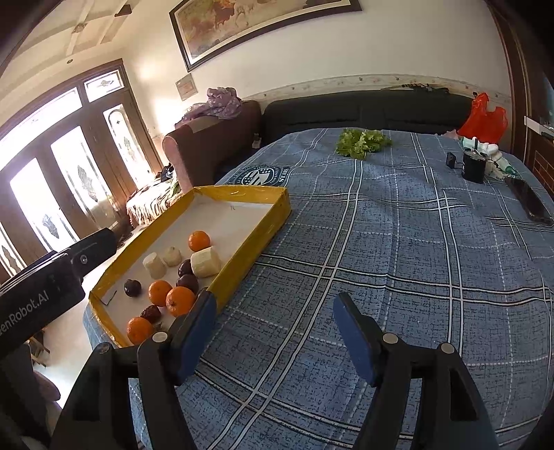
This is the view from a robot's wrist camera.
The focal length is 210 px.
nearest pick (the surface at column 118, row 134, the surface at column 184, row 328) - the surface at column 184, row 328
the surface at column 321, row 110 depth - 4.4ft
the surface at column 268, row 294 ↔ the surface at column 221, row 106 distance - 4.9ft
